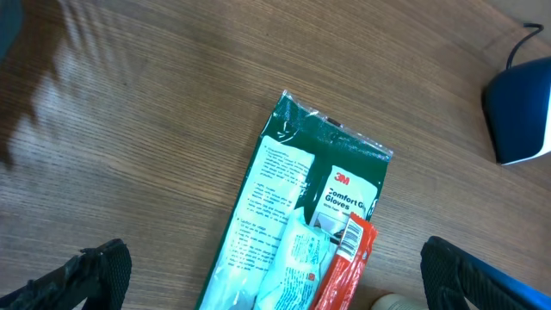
Ranking the scanner at 521,112 and the packet at 296,225 by depth, the farther comes out as the scanner.
Ranking point 437,47 and point 119,16 by depth, the farther comes out as point 437,47.
Ranking point 248,102 and point 479,291 by depth, the farther comes out as point 248,102.
Ranking point 238,295 and point 503,191 by depth, the farther comes out as point 503,191.
